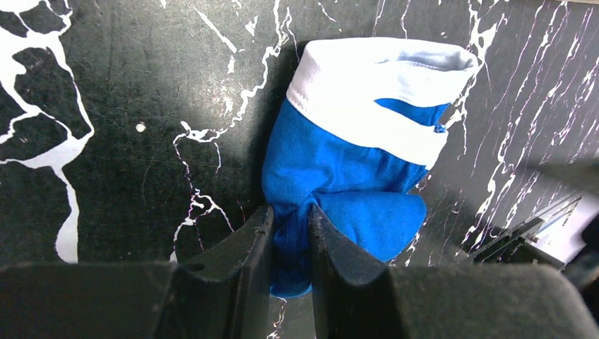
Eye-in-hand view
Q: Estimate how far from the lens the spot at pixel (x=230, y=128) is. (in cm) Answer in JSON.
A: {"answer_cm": 12.0}
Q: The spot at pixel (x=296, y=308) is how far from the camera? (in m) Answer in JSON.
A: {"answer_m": 0.206}
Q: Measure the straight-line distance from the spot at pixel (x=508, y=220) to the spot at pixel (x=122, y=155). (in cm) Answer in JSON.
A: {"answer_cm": 46.6}
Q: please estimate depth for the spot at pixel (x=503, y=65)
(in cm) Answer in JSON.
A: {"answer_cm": 21.8}
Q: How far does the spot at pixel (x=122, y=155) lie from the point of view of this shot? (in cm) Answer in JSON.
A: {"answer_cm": 10.2}
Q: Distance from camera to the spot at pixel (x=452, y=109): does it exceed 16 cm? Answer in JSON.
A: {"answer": true}
